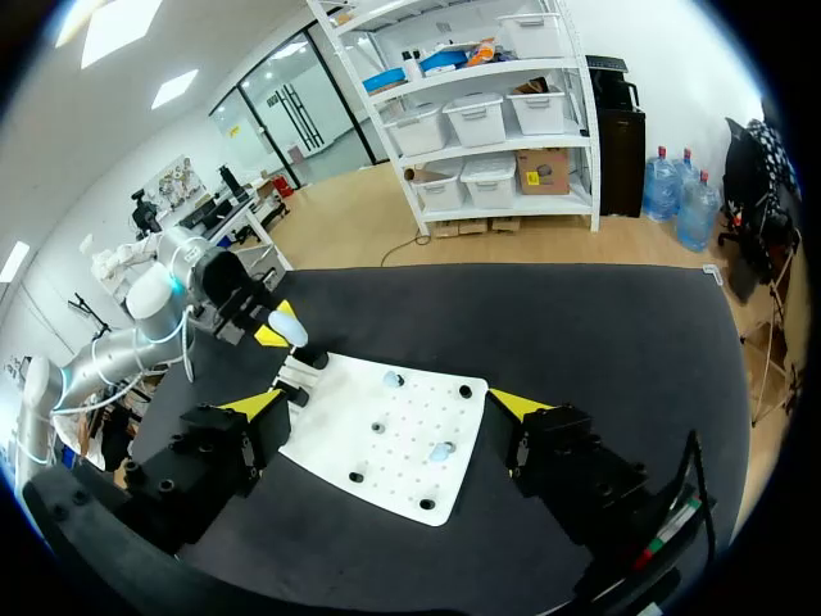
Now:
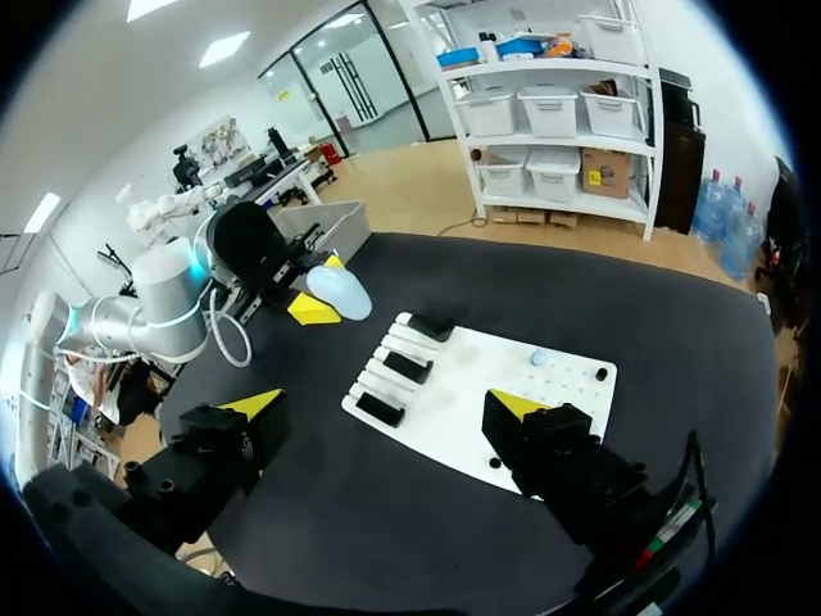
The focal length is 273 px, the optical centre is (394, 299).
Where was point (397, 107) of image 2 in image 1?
[345, 132]
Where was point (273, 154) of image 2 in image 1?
[226, 193]
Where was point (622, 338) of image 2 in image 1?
[500, 349]
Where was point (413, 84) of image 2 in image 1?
[356, 109]
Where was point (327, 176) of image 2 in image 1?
[280, 210]
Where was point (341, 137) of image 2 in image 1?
[292, 169]
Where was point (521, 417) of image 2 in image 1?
on the gripper
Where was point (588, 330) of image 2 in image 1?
[460, 345]
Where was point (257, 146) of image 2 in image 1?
[211, 185]
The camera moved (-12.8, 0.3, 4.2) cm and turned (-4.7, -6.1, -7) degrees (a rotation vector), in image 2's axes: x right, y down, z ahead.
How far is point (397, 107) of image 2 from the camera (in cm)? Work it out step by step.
In image 1: (345, 132)
Lens distortion: too large to triangulate
Estimated depth ≈ 305.2 cm
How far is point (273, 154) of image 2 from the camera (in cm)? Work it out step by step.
In image 1: (226, 193)
Lens distortion: too large to triangulate
Estimated depth ≈ 309.3 cm
